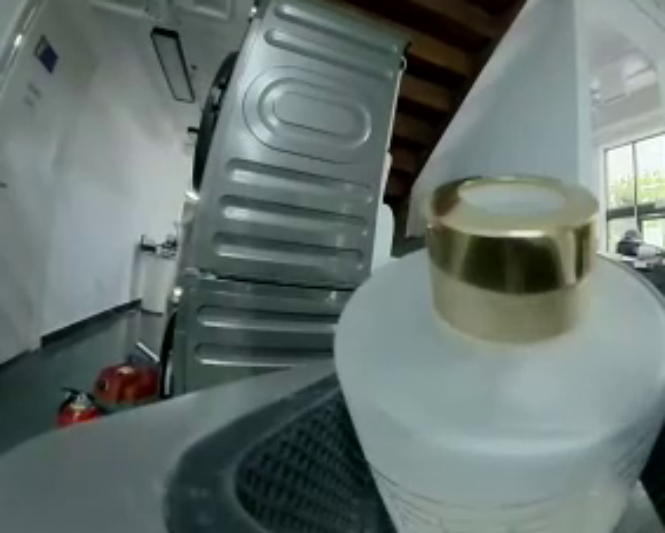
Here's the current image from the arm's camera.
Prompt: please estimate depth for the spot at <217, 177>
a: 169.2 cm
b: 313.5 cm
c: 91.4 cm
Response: c: 91.4 cm

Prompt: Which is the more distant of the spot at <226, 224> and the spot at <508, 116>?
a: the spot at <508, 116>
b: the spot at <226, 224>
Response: a: the spot at <508, 116>

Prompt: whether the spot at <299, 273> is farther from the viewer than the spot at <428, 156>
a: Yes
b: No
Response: b: No

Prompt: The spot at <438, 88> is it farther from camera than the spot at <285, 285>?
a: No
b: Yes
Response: b: Yes

